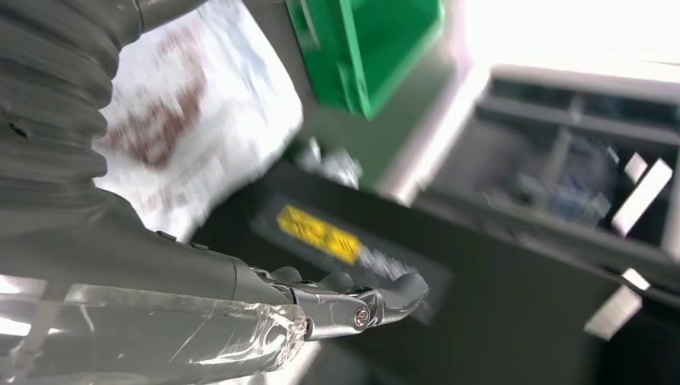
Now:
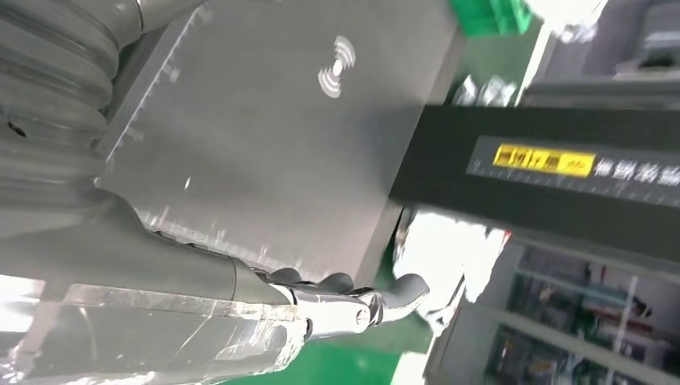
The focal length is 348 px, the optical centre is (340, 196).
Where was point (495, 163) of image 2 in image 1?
[282, 227]
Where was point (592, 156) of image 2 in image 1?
[355, 241]
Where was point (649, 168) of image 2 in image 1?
[399, 267]
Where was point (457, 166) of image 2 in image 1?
[246, 219]
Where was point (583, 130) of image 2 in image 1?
[363, 215]
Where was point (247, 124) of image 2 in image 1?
out of view
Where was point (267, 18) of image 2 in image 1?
out of view
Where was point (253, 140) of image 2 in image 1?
out of view
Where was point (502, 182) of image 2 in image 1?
[277, 247]
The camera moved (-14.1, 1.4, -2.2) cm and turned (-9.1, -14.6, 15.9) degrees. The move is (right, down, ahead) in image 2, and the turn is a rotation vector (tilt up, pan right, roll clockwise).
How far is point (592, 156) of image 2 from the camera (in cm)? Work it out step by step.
Match in image 1: (355, 241)
Lens distortion: small
Corrected for the turn = (355, 241) rotated by (9.1, 14.6, -15.9) degrees = (450, 168)
Shift in x = 450 - 592 = -142 px
Pixels from centre = 450 - 340 = 110 px
Depth = (focal length · move right - pixels from centre · move ahead) / shift = (348 · (-14.1) - 110 · (-2.2)) / (-142) = (-4906.8 - (-242)) / (-142) = -4664.8 / (-142) = 32.9 cm
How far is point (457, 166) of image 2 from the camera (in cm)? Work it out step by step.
Match in image 1: (246, 219)
Lens distortion: small
Corrected for the turn = (246, 219) rotated by (9.1, 14.6, -15.9) degrees = (338, 176)
Shift in x = 338 - 457 = -119 px
Pixels from centre = 338 - 340 = -2 px
Depth = (focal length · move right - pixels from centre · move ahead) / shift = (348 · (-14.1) - (-2) · (-2.2)) / (-119) = (-4906.8 - 4.4) / (-119) = -4911.2 / (-119) = 41.3 cm
